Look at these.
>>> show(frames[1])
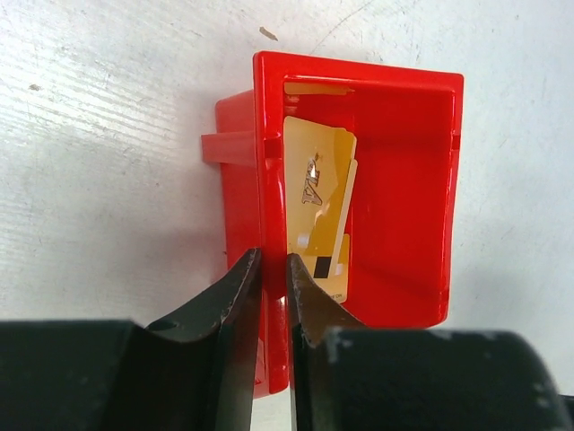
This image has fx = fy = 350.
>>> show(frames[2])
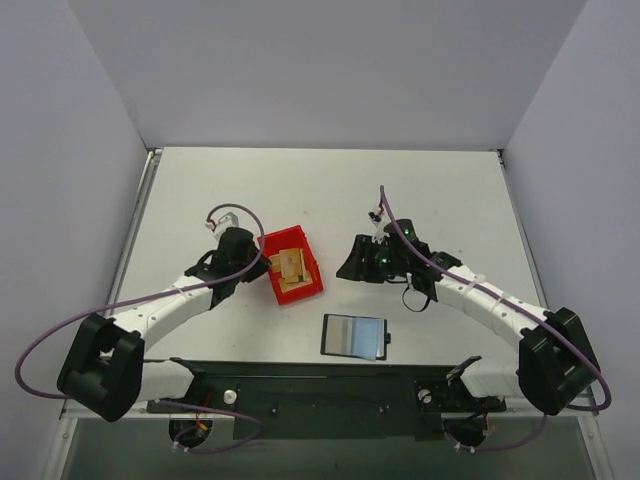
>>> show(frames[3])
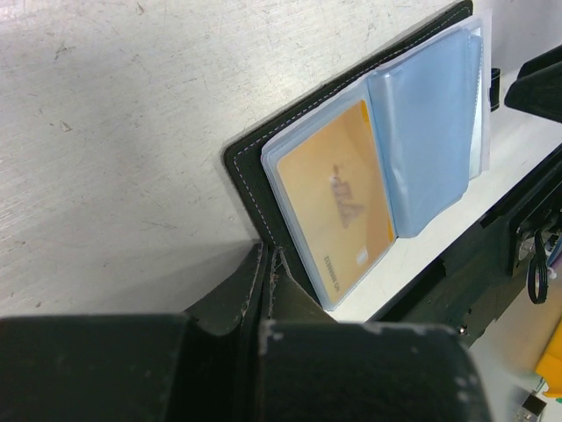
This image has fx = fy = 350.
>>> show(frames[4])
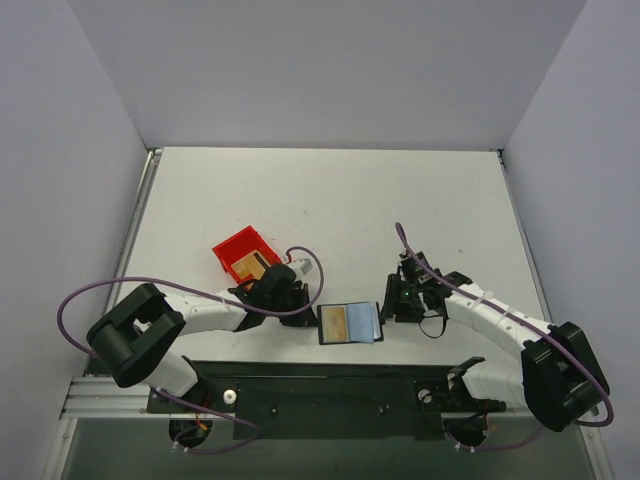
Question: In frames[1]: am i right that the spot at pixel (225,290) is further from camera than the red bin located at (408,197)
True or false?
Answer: False.

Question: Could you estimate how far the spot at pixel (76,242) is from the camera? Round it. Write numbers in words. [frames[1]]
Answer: Eighteen centimetres.

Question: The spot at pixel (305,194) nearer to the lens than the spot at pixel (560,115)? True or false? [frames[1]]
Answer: True.

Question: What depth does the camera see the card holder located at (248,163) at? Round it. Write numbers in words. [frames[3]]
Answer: Thirteen centimetres.

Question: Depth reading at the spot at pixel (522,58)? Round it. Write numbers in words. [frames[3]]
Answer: Twenty-three centimetres.

